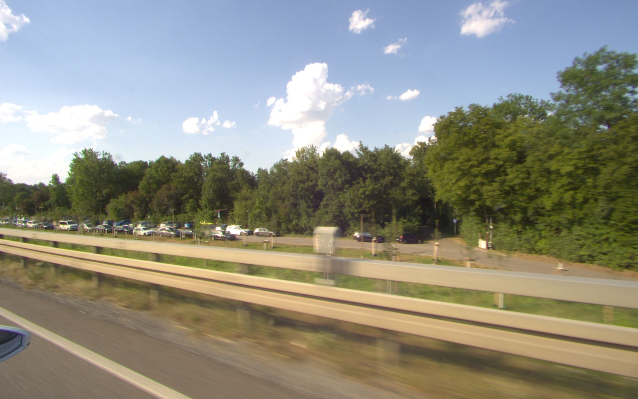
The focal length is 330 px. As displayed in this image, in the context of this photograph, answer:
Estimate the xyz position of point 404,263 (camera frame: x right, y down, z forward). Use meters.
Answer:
(7.98, 5.21, 30.62)

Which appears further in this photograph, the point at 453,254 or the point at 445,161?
the point at 445,161

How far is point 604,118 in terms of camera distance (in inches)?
1125

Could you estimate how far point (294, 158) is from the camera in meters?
77.9

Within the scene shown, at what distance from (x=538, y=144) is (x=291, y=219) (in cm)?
3776

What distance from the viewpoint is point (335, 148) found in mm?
51531

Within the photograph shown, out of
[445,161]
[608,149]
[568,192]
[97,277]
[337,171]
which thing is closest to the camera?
[97,277]

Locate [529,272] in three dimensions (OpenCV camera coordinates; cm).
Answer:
(1903, 580, 2950)

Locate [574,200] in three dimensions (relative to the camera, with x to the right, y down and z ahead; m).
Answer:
(23.12, -0.47, 29.57)

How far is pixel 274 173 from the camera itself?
66.9 m

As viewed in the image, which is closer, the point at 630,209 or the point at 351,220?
the point at 630,209

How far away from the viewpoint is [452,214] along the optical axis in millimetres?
55188

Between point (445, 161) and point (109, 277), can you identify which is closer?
point (109, 277)

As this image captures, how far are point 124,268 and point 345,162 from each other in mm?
48667

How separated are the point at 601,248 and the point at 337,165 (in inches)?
1282

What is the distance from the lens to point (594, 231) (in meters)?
29.0

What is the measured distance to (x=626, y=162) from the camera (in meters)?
26.2

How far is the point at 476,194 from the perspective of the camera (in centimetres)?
3674

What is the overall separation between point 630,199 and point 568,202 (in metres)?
4.12

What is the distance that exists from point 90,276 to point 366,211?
4244 centimetres

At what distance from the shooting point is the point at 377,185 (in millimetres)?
54785

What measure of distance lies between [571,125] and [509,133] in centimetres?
620

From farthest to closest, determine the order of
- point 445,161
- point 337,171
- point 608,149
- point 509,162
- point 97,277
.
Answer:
point 337,171 > point 445,161 > point 509,162 > point 608,149 > point 97,277
